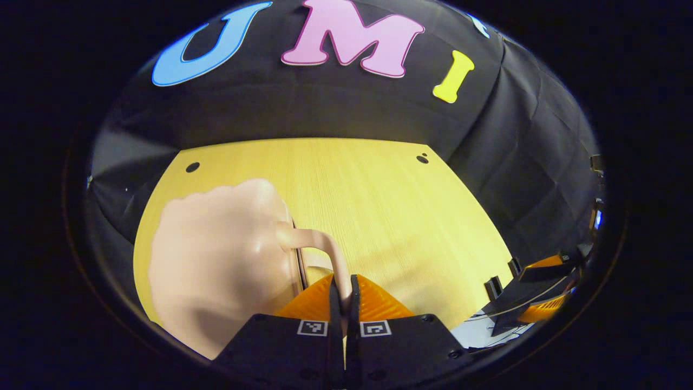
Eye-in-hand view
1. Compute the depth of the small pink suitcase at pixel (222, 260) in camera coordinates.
15 cm, roughly.
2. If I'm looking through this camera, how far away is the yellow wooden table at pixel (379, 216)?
That's 38 cm.
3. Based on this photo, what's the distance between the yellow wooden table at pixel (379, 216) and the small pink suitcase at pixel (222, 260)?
Roughly 32 cm in a straight line.
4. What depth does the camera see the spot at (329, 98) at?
It's 42 cm away.
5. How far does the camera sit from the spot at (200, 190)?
The spot at (200, 190) sits about 30 cm away.
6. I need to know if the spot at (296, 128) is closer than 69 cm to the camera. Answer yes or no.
Yes
